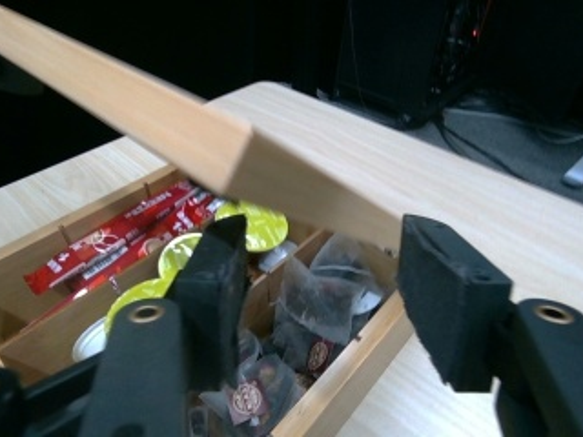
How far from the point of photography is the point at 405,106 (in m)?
1.772

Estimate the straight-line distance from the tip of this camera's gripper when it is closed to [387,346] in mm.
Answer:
157

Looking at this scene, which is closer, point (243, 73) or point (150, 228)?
point (150, 228)

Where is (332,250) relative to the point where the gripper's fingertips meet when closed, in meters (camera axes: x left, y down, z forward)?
(-0.019, 0.015, 0.155)

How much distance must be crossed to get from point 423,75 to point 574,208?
1.369 metres

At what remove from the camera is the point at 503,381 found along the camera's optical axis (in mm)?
68

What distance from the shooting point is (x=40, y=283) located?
9.61 inches

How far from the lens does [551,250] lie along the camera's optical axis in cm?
37.8

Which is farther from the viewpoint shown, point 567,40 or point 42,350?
point 567,40

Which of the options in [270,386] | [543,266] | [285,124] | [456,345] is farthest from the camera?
[285,124]

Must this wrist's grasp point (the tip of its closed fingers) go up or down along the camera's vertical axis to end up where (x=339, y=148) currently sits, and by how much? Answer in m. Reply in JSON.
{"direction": "up", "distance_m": 0.096}

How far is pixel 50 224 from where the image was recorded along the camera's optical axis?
281 millimetres

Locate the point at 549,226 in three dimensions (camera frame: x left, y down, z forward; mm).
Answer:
(-263, 8, 403)

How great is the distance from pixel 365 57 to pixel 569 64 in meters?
0.777

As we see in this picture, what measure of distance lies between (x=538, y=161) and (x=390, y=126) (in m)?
0.634

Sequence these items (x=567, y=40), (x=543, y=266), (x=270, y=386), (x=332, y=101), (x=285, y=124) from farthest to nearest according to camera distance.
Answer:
(x=332, y=101) > (x=567, y=40) > (x=285, y=124) > (x=543, y=266) > (x=270, y=386)

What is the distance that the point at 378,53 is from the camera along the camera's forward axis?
5.564 feet

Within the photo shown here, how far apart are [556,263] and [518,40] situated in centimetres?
172.5

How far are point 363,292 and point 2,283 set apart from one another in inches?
9.50

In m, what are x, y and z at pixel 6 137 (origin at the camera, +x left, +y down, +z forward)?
(0.582, -0.166, 0.798)

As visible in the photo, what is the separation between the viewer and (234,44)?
4.529 ft

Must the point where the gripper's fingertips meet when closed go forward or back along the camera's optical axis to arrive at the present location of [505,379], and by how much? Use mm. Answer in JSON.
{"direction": "back", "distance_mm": 45}

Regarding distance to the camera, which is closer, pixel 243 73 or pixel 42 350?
pixel 42 350

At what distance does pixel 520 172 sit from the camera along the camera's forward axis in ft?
5.276

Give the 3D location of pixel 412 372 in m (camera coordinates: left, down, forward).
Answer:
(-0.087, 0.111, 0.284)

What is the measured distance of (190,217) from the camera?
0.289 metres

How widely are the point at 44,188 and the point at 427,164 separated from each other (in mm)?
442
